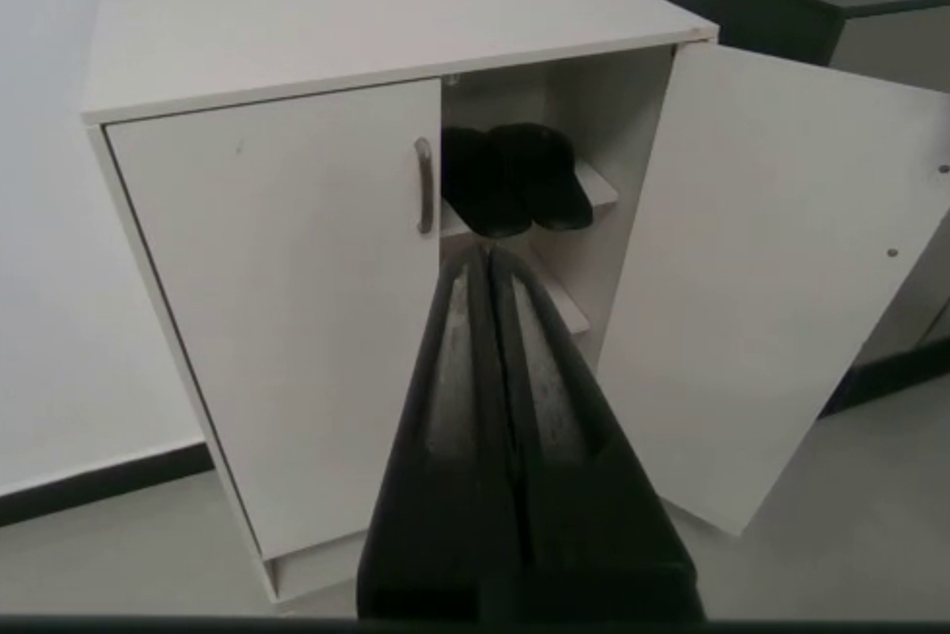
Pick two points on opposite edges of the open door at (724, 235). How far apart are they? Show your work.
True span ~ 27.2 cm
Endpoints: (644, 183), (871, 330)
Apparent span = sqrt((871 - 644)**2 + (330 - 183)**2) = 270 px
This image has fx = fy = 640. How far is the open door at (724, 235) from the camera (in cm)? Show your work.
Depth = focal length * true span / apparent span = 640 * 27.2 / 270 = 64.5 cm
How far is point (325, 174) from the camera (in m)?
0.53
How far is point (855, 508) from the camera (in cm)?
115.9
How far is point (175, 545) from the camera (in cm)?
104.8
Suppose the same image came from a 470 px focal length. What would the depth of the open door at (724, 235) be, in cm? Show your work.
Depth = focal length * true span / apparent span = 470 * 27.2 / 270 = 47.3 cm
